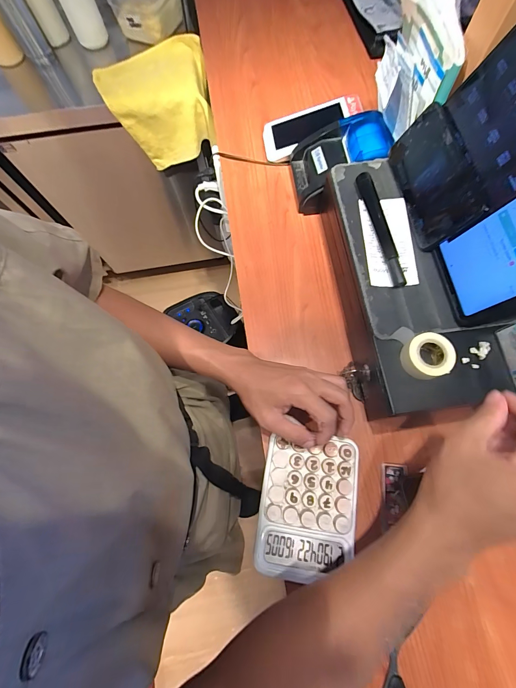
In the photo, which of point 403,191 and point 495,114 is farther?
point 403,191

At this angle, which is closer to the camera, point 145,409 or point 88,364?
point 88,364

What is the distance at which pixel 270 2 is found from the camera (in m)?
0.66

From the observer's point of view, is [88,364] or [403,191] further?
[403,191]

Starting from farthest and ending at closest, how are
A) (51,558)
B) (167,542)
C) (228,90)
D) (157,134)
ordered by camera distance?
(157,134) > (228,90) > (167,542) > (51,558)

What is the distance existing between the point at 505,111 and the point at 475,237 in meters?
0.12

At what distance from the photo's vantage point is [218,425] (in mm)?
447

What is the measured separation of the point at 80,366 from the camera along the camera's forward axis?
0.777 ft

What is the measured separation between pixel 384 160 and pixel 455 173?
11.0 centimetres

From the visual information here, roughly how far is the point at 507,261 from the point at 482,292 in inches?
1.36

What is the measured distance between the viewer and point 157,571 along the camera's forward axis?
0.26 meters

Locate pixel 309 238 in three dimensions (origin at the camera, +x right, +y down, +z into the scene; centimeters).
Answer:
(8.5, -17.1, 47.7)

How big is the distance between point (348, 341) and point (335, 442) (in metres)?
0.14

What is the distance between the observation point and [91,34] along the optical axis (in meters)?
0.73

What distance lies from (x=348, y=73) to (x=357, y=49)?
70mm

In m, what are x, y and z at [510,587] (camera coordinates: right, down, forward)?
(0.288, 0.277, 0.326)

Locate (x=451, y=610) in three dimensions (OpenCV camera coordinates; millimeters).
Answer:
(217, 297, 323)

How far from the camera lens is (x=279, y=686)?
7.81 inches

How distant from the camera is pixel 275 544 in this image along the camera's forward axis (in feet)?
1.10

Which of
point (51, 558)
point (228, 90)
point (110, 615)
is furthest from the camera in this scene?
point (228, 90)

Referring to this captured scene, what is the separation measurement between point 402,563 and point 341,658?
7.4cm

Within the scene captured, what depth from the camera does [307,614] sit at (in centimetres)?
22.7

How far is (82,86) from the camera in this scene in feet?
2.65
